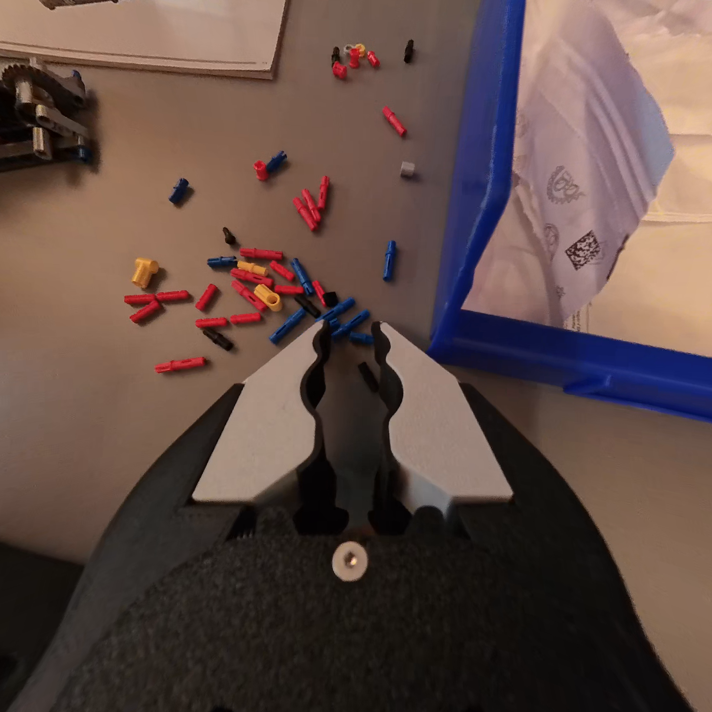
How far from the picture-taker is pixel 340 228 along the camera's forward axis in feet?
0.587

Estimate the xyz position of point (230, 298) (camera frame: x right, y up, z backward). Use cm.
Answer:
(-6.9, 3.2, -16.5)

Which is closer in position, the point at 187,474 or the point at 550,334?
the point at 187,474

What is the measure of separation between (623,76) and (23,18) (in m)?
0.374

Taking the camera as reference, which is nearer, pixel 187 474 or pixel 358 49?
pixel 187 474

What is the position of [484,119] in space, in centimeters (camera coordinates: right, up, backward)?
(3.7, 6.9, -8.7)

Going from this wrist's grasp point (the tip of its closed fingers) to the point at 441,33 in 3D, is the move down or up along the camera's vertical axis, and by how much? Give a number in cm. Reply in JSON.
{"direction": "up", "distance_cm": 23.0}

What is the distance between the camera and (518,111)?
14.9cm

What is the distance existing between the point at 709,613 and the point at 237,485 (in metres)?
0.209

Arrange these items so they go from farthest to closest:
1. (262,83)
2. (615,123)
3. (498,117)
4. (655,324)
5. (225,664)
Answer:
(262,83) > (655,324) > (615,123) > (498,117) > (225,664)

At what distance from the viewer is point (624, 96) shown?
9.6 centimetres

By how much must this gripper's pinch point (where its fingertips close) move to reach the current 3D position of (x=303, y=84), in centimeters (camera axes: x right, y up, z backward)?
(-3.6, 17.5, -5.7)

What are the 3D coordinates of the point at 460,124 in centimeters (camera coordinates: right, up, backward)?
(7.1, 15.7, -20.3)

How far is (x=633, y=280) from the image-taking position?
0.474ft

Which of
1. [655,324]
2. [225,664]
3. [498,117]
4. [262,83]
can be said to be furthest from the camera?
[262,83]

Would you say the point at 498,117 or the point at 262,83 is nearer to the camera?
the point at 498,117

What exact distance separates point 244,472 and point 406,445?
39 millimetres

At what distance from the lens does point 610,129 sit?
0.340 ft

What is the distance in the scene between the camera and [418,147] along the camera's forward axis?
0.197 m

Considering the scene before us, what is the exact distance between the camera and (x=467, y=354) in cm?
11.8

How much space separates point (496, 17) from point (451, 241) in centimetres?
6.9

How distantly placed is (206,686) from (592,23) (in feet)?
0.728

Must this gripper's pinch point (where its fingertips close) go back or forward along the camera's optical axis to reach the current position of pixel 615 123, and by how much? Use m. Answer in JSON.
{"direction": "back", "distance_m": 0.051}

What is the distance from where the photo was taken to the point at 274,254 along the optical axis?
167 millimetres

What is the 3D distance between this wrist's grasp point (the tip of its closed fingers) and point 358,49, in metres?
0.212

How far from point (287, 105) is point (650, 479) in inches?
11.97

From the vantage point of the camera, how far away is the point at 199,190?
183 millimetres
